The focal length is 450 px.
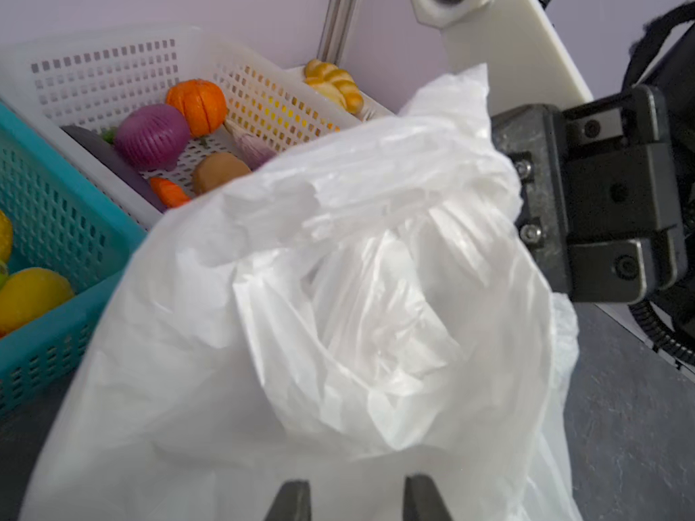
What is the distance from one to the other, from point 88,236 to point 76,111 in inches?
8.45

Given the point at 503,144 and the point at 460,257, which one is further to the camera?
the point at 503,144

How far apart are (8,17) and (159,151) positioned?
187 millimetres

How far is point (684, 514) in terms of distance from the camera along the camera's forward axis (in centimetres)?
41.5

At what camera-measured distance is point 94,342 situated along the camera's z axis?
0.116 m

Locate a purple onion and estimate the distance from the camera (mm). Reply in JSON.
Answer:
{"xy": [151, 134], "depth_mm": 451}

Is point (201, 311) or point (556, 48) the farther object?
point (556, 48)

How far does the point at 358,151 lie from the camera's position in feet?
0.359

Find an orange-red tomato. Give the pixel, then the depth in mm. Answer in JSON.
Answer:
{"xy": [195, 107], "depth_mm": 512}

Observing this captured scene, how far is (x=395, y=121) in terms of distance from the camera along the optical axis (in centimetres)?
11.5

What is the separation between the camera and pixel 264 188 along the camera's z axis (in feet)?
0.351

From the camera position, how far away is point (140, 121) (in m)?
0.453

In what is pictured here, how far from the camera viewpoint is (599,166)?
15.7 centimetres

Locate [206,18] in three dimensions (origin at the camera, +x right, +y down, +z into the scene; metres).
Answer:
(-0.186, -0.301, 0.597)

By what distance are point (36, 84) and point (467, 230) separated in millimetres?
476

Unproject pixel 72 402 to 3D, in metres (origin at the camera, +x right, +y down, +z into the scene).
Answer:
(-0.070, 0.034, 0.117)

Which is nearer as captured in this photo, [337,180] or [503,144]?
[337,180]

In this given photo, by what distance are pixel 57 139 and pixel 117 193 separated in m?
0.072

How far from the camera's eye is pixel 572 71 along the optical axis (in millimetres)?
173
